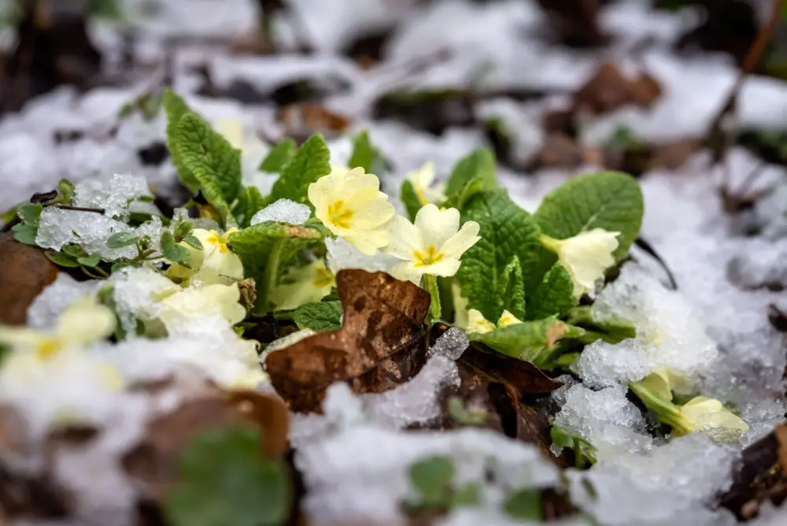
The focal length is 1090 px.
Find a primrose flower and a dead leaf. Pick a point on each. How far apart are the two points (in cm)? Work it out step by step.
Primrose flower: pixel (430, 243), depth ≈ 35.2 cm
Dead leaf: pixel (358, 342), depth ≈ 32.5 cm
Gap across the image ≈ 3.7 cm
Depth gap = 35.2 − 32.5 = 2.7 cm
Total distance = √(gap across the image² + depth gap²) = √(3.7² + 2.7²) = 4.6 cm
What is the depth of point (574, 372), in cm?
36.2
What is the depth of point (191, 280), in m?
0.34
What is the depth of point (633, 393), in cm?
36.0
